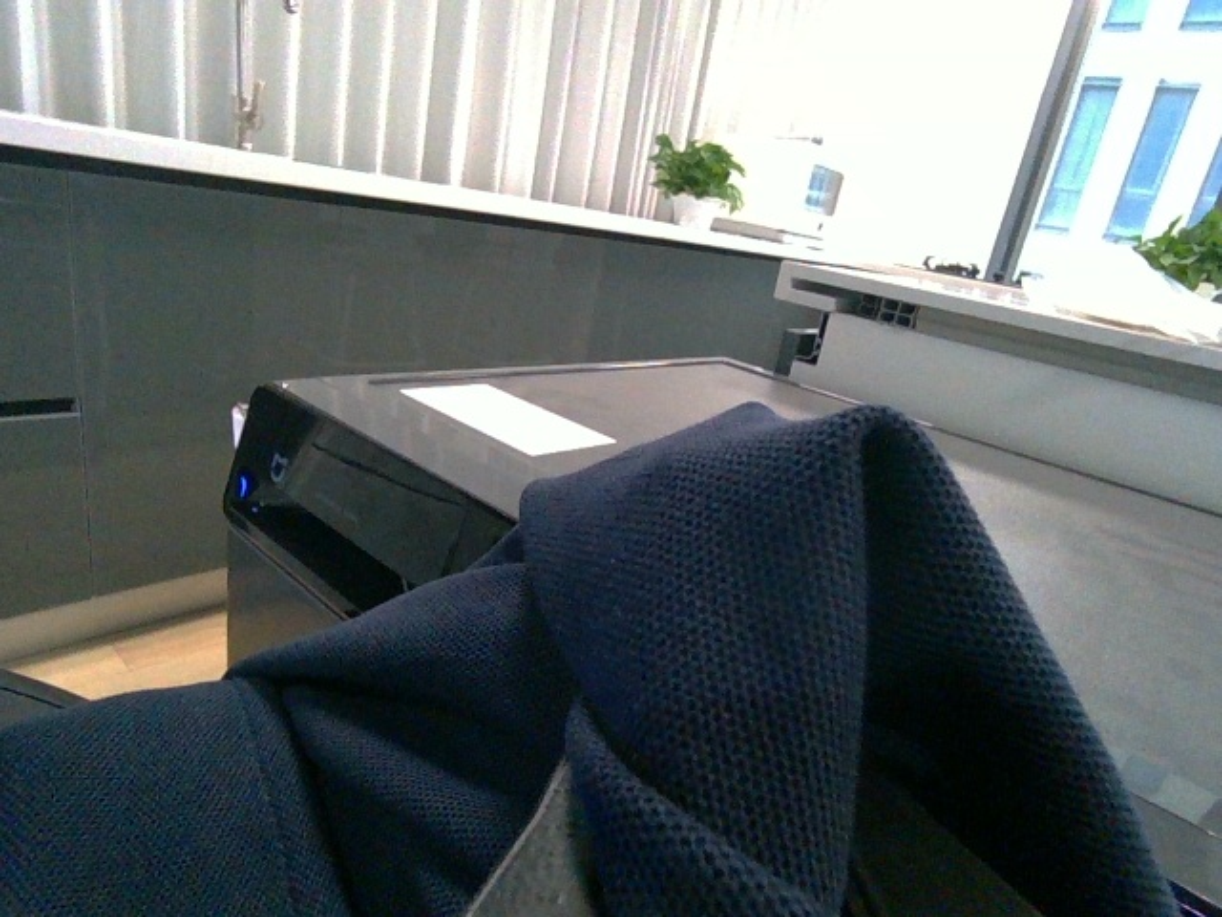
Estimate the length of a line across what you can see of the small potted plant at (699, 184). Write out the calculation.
Actual span ≈ 27.7 cm
Endpoints: (656, 176), (740, 192)
Apparent span = √((740 − 656)² + (192 − 176)²) = 86 px
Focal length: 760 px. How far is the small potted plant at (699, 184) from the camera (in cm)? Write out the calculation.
Distance = focal length × actual span / apparent span = 760 × 27.7 / 86 = 244.8 cm
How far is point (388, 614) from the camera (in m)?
0.112
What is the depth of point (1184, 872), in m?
0.211
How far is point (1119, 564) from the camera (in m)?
0.453
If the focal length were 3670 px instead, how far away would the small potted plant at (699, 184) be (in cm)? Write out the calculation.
Distance = focal length × actual span / apparent span = 3670 × 27.7 / 86 = 1182.1 cm
